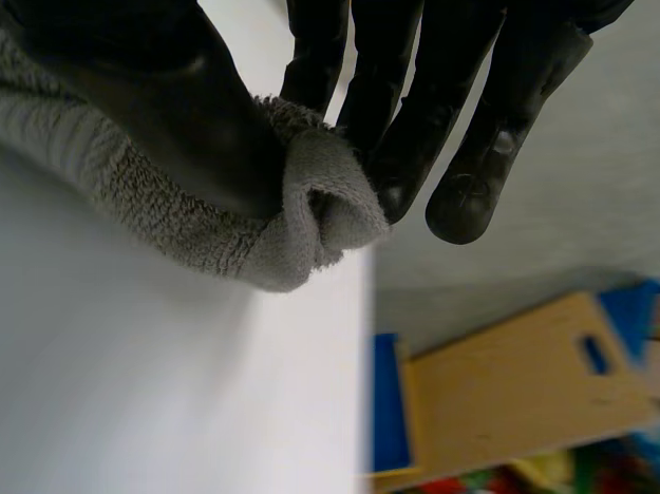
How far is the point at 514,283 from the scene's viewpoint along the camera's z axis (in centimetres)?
87.1

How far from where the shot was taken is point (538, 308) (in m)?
0.896

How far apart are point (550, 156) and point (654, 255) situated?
0.317m

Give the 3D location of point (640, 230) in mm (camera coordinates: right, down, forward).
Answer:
(572, -30, 763)

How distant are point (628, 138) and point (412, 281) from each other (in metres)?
0.454

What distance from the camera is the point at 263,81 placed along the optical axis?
0.436 meters

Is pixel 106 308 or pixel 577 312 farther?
pixel 577 312

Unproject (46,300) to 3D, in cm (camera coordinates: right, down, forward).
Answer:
(-12.3, 2.3, 17.8)

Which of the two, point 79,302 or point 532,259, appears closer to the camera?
point 79,302

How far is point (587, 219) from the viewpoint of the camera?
2.498ft

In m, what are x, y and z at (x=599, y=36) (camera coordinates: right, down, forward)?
(0.381, -0.298, 0.585)

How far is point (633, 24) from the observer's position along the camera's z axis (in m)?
0.571

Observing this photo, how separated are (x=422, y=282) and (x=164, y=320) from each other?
28.72 inches

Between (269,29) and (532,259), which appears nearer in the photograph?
(269,29)

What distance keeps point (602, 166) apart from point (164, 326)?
0.746 metres

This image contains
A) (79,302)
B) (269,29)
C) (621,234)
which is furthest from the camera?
(621,234)

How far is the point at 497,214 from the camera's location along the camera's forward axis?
2.533 ft

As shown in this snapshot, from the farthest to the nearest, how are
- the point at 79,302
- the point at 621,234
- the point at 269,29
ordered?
the point at 621,234 > the point at 269,29 > the point at 79,302

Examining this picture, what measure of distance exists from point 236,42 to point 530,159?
1.723 feet

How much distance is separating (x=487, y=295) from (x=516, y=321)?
87mm

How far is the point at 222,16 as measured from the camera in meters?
0.413

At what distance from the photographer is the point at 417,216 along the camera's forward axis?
0.794 m

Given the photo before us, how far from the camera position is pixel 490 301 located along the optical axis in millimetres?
909
